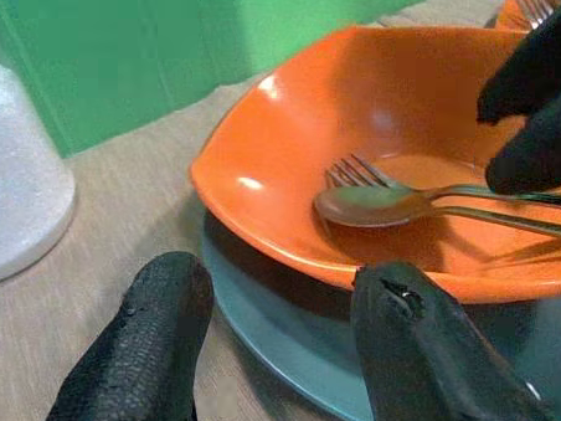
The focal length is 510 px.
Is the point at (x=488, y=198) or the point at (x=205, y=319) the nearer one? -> point at (x=205, y=319)
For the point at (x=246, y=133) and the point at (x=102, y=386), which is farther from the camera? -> point at (x=246, y=133)
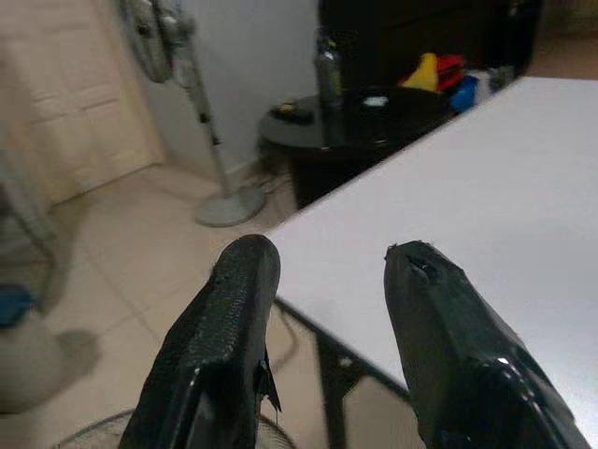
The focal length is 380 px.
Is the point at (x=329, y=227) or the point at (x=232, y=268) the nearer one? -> point at (x=232, y=268)
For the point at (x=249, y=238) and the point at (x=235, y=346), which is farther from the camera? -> point at (x=249, y=238)
